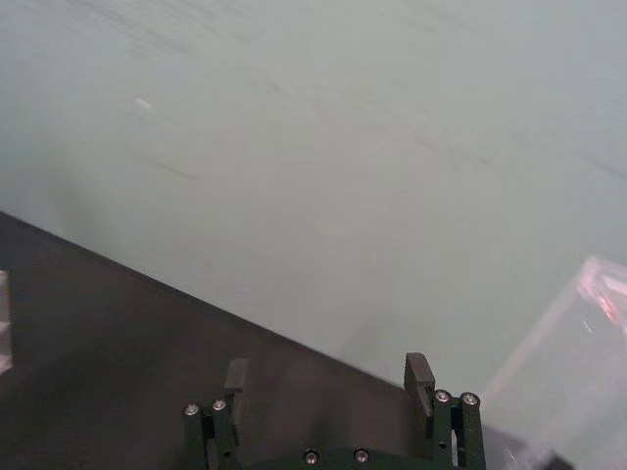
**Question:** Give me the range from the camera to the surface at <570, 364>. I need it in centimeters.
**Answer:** about 62.2 cm

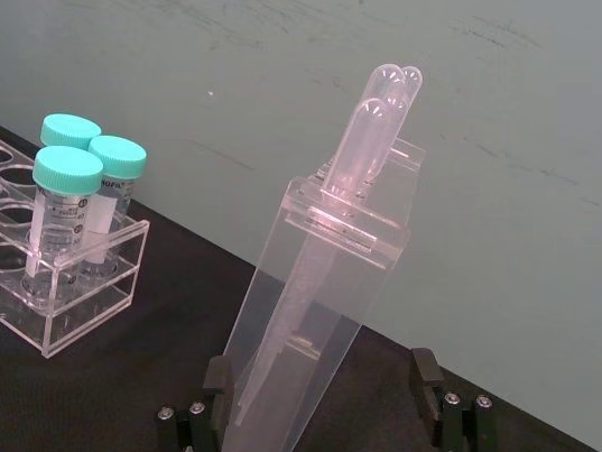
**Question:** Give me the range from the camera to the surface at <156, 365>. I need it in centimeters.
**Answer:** about 30.6 cm

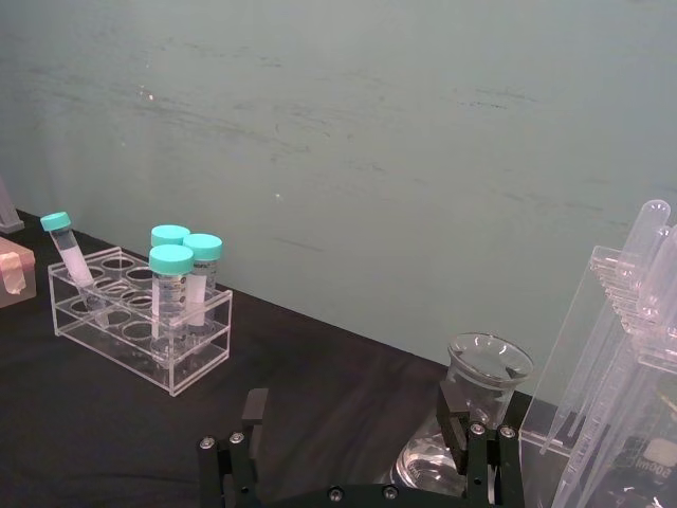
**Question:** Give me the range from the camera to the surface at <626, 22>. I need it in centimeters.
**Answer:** about 53.5 cm

